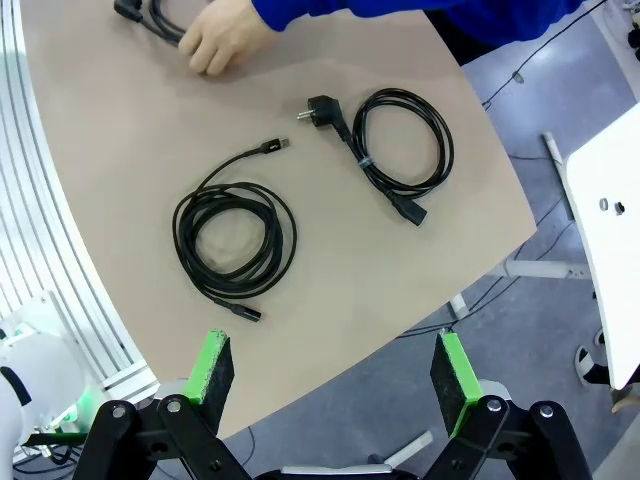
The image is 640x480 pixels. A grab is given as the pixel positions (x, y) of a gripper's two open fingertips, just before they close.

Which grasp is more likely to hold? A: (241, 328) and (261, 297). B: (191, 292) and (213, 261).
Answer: B

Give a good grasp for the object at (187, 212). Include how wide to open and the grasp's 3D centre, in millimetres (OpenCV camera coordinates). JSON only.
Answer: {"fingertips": [[252, 231], [298, 211]], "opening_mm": 60, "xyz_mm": [-55, -34, 424]}

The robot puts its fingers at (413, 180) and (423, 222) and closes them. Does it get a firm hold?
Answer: Yes

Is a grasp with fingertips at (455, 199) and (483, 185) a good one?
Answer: No

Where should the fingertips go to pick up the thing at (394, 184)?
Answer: [[353, 174], [373, 152]]

